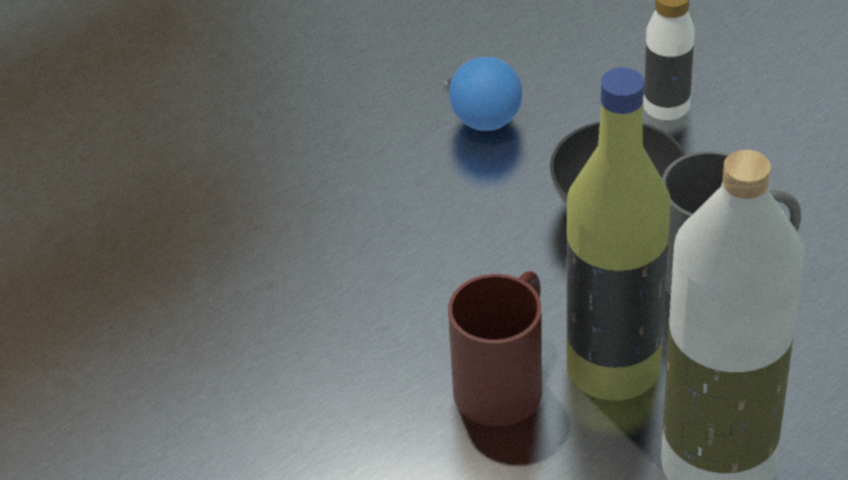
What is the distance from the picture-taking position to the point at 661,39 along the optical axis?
5.484 ft

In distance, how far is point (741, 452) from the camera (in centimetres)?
138.4

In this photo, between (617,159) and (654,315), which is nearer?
(617,159)

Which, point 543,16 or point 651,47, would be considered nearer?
point 651,47

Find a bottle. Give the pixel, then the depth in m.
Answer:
(731, 330), 1.289 m

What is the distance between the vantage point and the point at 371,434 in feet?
4.903

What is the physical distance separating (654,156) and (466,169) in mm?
169

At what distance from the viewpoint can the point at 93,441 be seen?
1.504 meters

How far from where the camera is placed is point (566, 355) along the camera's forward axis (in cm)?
152.6

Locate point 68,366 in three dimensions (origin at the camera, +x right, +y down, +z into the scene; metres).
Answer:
(-0.293, 0.104, 1.560)

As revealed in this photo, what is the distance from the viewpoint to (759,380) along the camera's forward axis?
1330mm

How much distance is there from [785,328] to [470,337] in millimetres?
247

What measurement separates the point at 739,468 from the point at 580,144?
1.251 ft

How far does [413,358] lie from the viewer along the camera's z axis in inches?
60.94

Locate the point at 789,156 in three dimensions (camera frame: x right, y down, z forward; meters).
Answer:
(0.326, -0.075, 1.693)

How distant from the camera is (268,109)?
1.772m

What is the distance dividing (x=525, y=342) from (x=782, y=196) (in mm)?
262

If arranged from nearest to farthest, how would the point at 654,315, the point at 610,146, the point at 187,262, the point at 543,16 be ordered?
1. the point at 610,146
2. the point at 654,315
3. the point at 187,262
4. the point at 543,16
